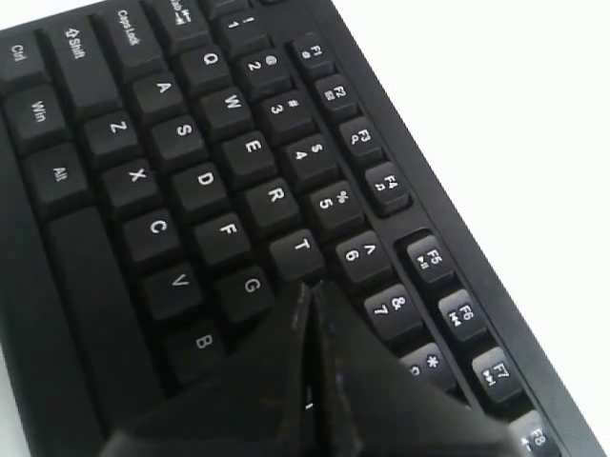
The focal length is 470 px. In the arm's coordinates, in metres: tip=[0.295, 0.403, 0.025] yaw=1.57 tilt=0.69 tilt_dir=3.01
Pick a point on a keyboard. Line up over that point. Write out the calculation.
Keyboard: at (208, 152)
Spot straight below the gripper: (301, 344)
Offset right in the picture ≈ -0.032 m
Offset up in the picture ≈ 0.062 m
Picture right, in the arm's axes = (cos(yaw), sin(yaw)) = (cos(1.57), sin(1.57)) = (0.001, 1.000)
Picture up, in the arm's axes = (-sin(yaw), cos(yaw)) = (-1.000, 0.001)
Move = offset right × picture right + offset up × picture up = -0.032 × (0.001, 1.000) + 0.062 × (-1.000, 0.001) = (-0.062, -0.032) m
Target = tip + move = (0.295, 0.403) + (-0.062, -0.032) = (0.233, 0.371) m
Length of the move = √((-0.062)² + (-0.032)²) = 0.070 m
Already lined up (within 0.02 m)? 0.070 ≥ 0.02, so no
